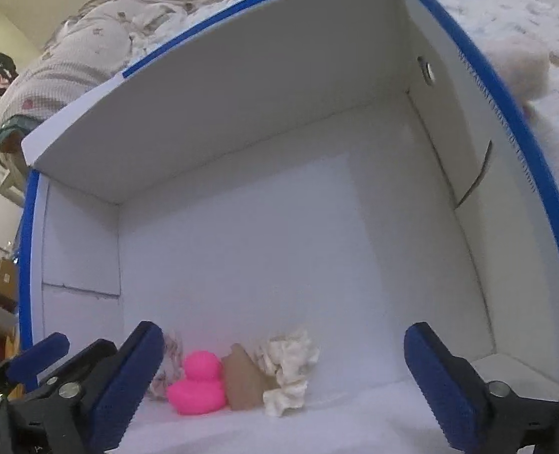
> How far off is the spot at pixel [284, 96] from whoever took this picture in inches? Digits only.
8.6
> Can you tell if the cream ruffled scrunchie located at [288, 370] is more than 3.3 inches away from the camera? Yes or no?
yes
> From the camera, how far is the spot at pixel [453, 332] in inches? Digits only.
6.7
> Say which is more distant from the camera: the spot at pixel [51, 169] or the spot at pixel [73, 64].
spot at pixel [73, 64]
